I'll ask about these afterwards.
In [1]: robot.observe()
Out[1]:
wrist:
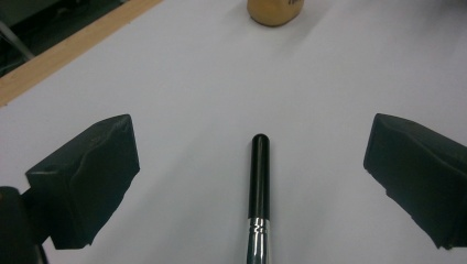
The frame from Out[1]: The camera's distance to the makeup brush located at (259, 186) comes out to 19.2 cm.
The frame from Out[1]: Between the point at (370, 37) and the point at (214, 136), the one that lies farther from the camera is the point at (370, 37).
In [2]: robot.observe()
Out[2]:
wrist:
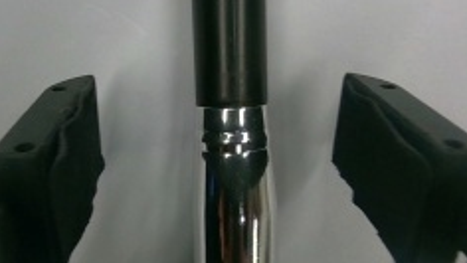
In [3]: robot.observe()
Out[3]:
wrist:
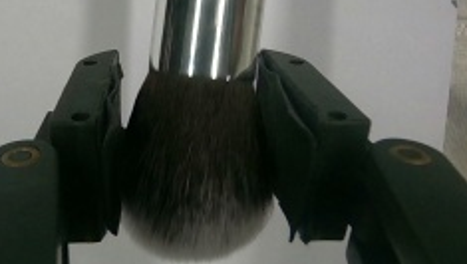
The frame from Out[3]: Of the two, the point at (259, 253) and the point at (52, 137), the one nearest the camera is the point at (52, 137).
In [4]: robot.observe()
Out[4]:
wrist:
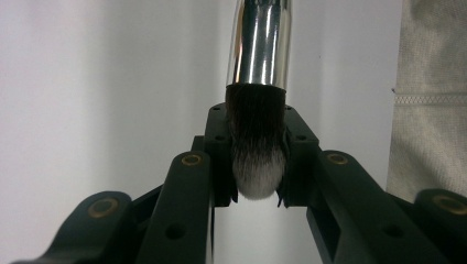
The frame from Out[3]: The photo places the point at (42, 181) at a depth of 6.7 cm.
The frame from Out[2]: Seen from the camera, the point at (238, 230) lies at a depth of 9.8 cm.
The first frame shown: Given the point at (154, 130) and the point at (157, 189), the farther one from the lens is the point at (154, 130).
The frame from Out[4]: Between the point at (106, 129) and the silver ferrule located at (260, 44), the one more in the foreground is the silver ferrule located at (260, 44).
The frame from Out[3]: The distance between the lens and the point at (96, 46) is 17.6 cm.
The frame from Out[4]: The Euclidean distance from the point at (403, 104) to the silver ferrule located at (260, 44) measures 18.9 cm.
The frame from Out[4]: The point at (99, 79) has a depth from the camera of 17.3 cm.
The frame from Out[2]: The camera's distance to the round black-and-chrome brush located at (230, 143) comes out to 9.6 cm.
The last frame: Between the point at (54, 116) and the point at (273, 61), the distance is 17.4 cm.
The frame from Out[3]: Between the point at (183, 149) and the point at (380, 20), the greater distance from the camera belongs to the point at (380, 20).
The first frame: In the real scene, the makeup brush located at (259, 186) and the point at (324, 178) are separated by 6.0 cm, point to point.
